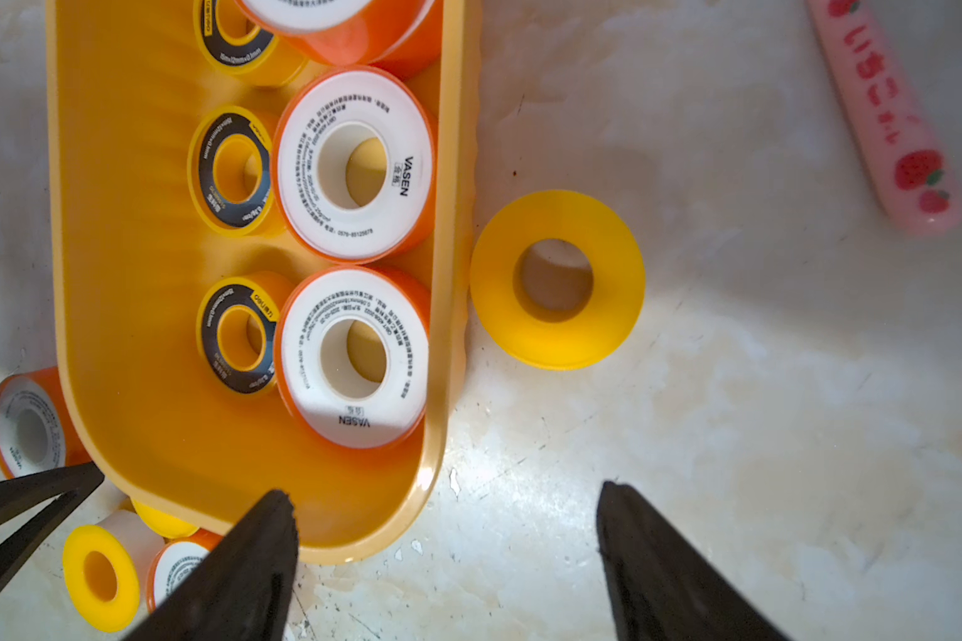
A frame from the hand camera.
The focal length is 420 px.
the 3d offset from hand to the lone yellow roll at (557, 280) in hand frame 4.2 cm right, 1.0 cm up, 8.8 cm forward
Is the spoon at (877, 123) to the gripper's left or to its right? right
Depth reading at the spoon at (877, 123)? 12.7 cm
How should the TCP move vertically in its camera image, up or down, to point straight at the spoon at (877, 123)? up
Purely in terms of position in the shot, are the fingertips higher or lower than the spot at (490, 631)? higher
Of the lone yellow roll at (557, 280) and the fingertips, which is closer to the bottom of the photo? the fingertips
